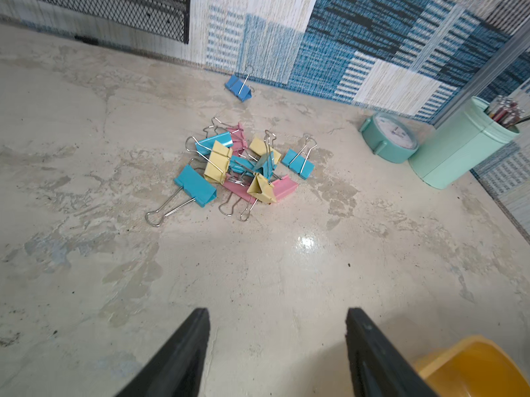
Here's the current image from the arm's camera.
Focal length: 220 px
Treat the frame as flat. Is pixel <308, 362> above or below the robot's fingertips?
Below.
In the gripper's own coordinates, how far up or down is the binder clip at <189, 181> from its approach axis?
Down: 2.8 centimetres.
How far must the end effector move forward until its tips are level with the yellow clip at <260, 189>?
19.6 centimetres.
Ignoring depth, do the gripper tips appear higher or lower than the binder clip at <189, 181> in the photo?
Lower.
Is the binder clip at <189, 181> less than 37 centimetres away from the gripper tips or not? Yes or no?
Yes.
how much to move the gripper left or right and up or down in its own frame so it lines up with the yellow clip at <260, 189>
Left: 2.5 centimetres; down: 3.8 centimetres.
